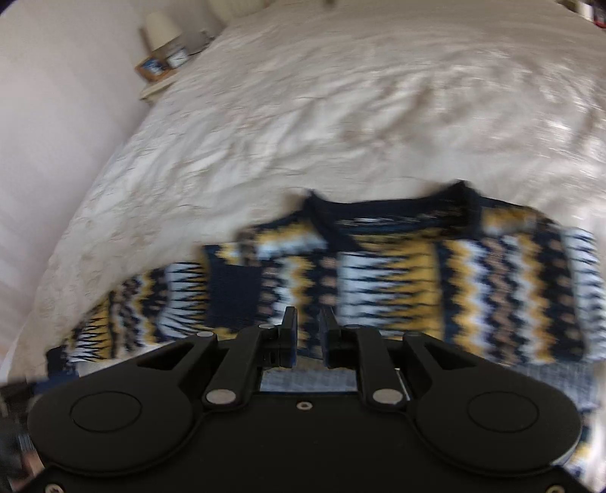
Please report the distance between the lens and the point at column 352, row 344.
9.5 centimetres
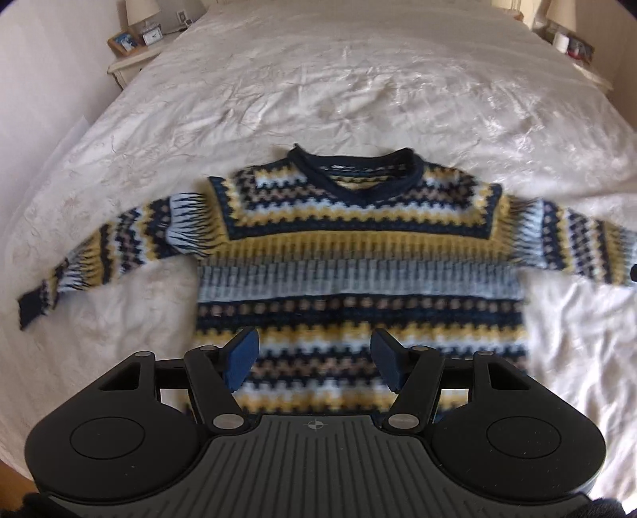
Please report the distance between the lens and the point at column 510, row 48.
63.1 centimetres
